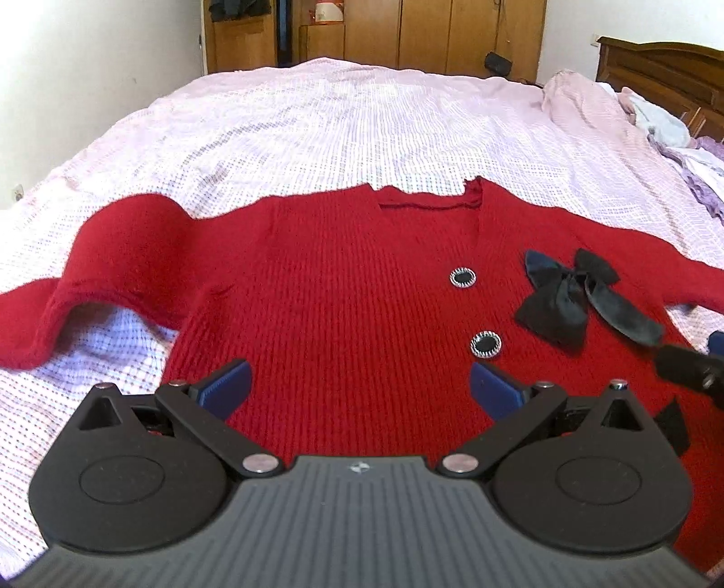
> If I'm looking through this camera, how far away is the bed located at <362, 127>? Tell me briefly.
The depth of the bed located at <362, 127> is 54 cm.
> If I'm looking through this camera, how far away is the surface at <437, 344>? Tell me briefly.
The depth of the surface at <437, 344> is 22 cm.
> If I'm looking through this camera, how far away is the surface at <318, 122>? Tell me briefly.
The depth of the surface at <318, 122> is 56 cm.
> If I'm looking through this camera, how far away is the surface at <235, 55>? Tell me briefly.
The depth of the surface at <235, 55> is 226 cm.
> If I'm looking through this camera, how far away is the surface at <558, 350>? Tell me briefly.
The depth of the surface at <558, 350> is 21 cm.
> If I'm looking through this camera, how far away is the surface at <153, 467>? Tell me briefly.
The depth of the surface at <153, 467> is 5 cm.
